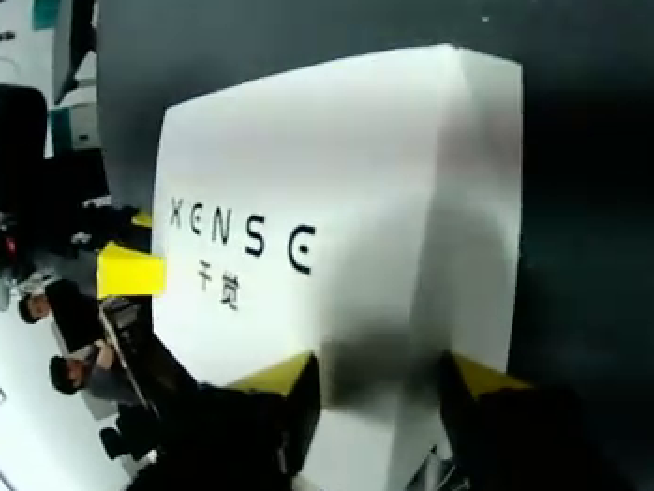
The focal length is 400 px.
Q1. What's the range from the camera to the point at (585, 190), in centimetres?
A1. 10.7 cm or so.

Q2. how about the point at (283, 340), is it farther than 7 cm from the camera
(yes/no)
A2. yes

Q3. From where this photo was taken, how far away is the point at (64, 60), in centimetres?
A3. Estimated at 104.5 cm.

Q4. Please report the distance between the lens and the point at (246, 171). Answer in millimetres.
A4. Depth: 139 mm.

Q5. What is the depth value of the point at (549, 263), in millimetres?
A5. Roughly 124 mm from the viewpoint.

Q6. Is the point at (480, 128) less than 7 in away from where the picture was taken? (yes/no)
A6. yes

